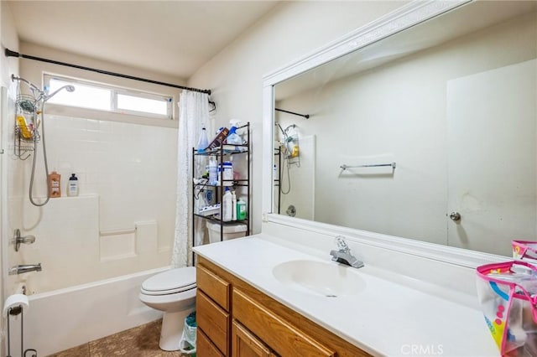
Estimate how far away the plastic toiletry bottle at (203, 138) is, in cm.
213.5
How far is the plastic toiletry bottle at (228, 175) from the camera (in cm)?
186.5
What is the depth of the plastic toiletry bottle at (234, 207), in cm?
182.5
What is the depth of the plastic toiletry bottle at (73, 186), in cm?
227.3
